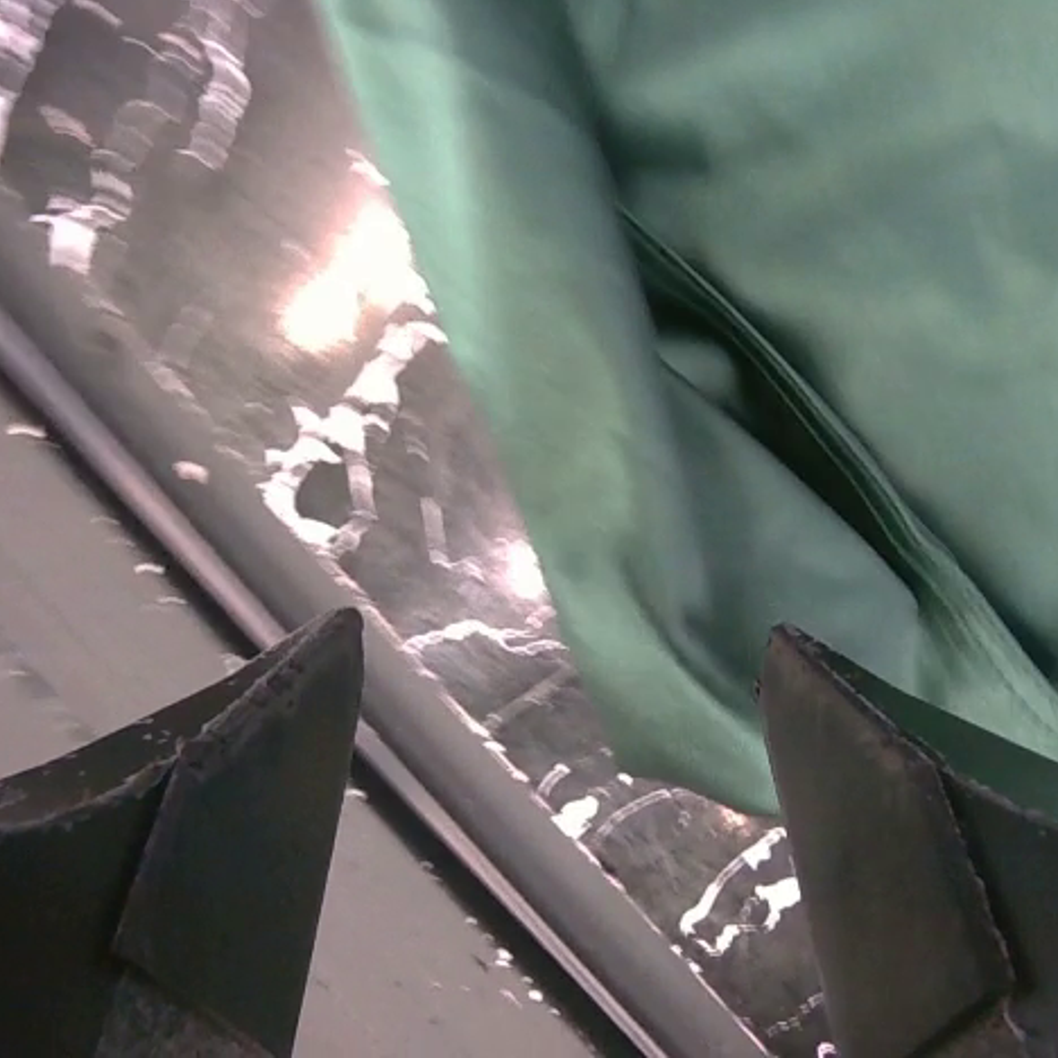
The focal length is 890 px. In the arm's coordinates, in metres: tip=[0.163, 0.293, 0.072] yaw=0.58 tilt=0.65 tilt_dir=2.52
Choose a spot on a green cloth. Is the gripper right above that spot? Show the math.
Green cloth: at (855, 288)
Spot straight below the gripper: (586, 591)
Gap right in the picture ≈ 0.048 m
Gap up in the picture ≈ 0.056 m
Picture right, in the arm's axes = (cos(yaw), sin(yaw)) = (cos(0.58), sin(0.58)) = (0.836, 0.548)
Picture up, in the arm's axes = (-sin(yaw), cos(yaw)) = (-0.548, 0.836)
Move = gap right × picture right + gap up × picture up = 0.048 × (0.836, 0.548) + 0.056 × (-0.548, 0.836) = (0.009, 0.073) m
Target = tip + move = (0.163, 0.293) + (0.009, 0.073) = (0.172, 0.366) m
Length of the move = √(0.009² + 0.073²) = 0.074 m
Lined up (within 0.02 m)? 0.074 ≥ 0.02, so no
